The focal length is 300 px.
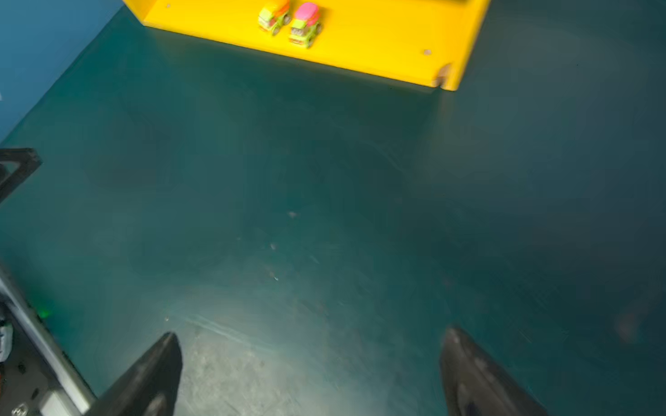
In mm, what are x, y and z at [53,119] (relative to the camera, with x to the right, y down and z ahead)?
(-453, -134, 437)

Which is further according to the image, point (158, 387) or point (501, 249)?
point (501, 249)

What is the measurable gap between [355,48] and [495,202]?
0.236m

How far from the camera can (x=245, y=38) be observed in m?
0.412

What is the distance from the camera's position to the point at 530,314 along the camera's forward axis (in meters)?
0.294

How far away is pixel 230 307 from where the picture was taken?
32.6 cm

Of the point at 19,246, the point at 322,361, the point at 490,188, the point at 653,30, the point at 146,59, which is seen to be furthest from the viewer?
the point at 146,59

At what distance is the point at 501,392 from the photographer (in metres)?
0.077

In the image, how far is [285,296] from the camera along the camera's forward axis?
0.322 meters

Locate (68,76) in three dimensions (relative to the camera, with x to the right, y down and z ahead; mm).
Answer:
(-455, -212, 460)

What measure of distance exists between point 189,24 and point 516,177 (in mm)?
490

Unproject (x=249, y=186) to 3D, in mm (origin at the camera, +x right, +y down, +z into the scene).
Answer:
(-102, -26, 360)

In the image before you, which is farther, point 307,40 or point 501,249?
point 307,40

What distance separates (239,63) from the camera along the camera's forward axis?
0.415 metres

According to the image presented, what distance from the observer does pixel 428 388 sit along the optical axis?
288 mm

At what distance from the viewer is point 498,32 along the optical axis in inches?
14.68

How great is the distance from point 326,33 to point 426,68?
140mm

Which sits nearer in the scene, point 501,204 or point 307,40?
point 501,204

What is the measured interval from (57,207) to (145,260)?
0.562 ft

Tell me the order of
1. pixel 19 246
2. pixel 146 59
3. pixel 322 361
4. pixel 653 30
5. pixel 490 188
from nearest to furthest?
pixel 322 361 < pixel 490 188 < pixel 653 30 < pixel 19 246 < pixel 146 59

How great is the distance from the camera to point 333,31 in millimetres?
392

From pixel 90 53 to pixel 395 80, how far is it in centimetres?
52.1

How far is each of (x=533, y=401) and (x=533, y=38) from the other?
1.360ft
